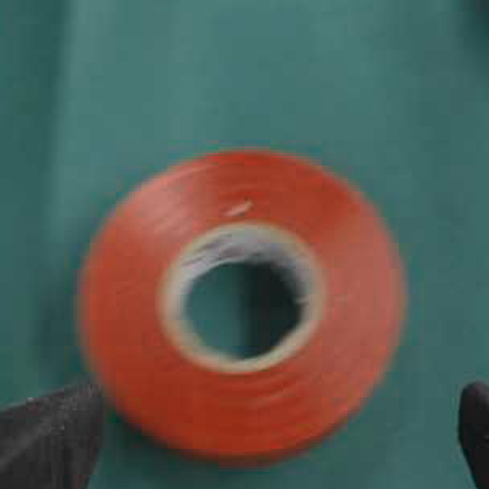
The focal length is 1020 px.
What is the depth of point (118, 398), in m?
0.23
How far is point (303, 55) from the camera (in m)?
0.28
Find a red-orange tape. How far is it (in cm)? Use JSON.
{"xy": [357, 306], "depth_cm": 23.8}
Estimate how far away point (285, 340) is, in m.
0.25
